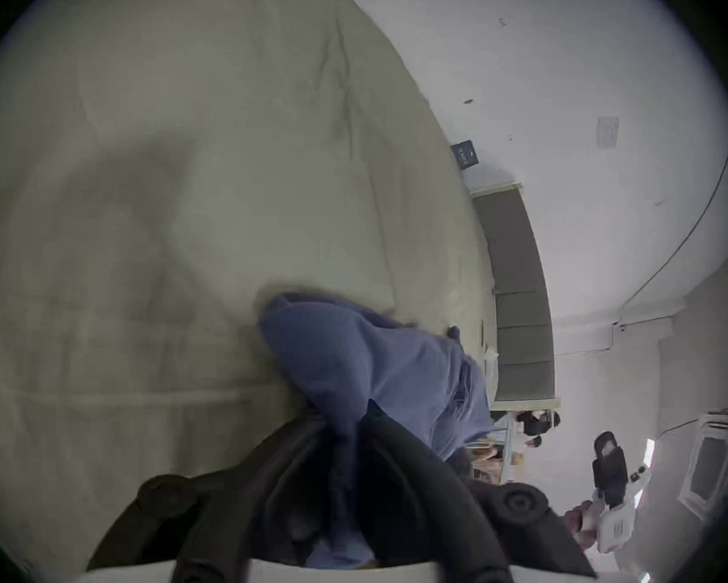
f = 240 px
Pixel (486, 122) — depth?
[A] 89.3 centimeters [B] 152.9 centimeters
[A]
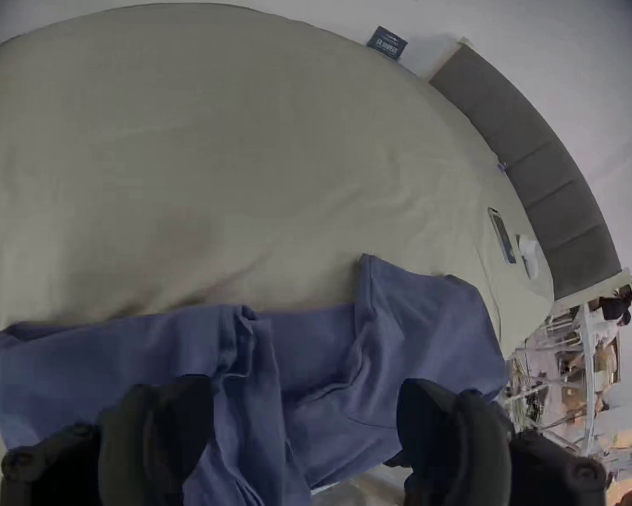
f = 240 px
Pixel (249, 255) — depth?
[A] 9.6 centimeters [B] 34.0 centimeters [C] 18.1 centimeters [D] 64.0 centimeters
[C]
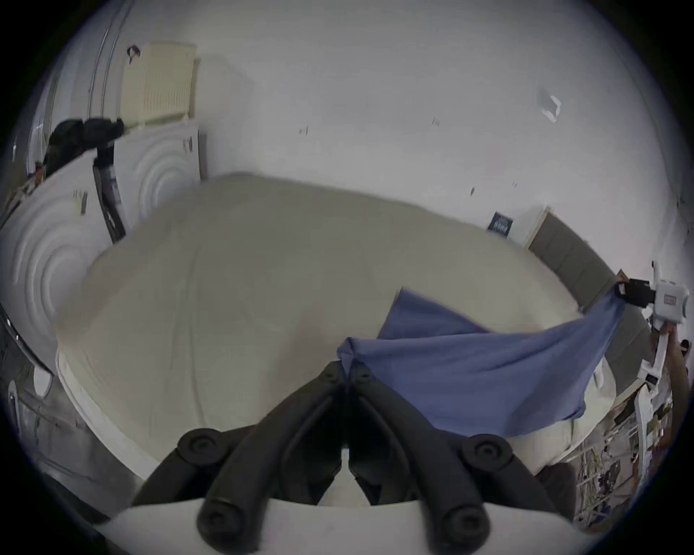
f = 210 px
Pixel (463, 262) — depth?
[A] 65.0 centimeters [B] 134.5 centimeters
[A]
